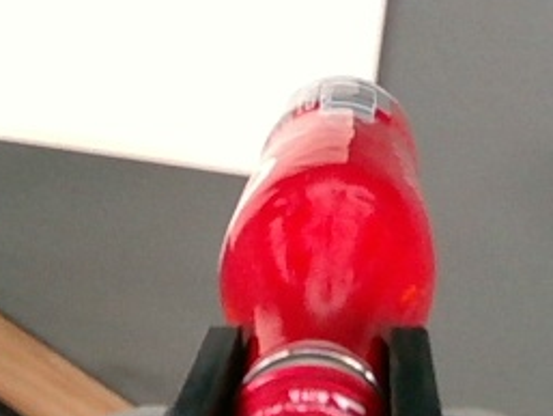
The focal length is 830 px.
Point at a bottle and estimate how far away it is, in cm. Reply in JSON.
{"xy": [330, 266], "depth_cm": 15.4}
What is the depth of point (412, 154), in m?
0.23
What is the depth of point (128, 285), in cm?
58.6
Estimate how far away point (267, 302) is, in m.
0.15
